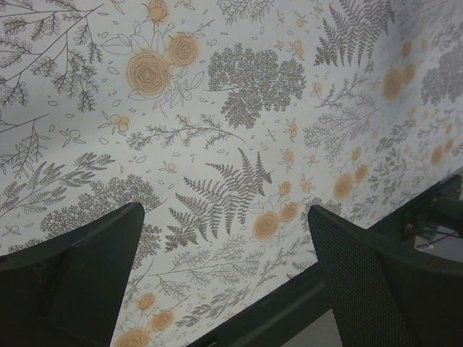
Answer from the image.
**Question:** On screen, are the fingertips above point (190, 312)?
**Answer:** yes

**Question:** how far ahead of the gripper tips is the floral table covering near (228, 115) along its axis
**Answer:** ~6.6 inches

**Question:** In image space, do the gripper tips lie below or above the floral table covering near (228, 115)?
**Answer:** below

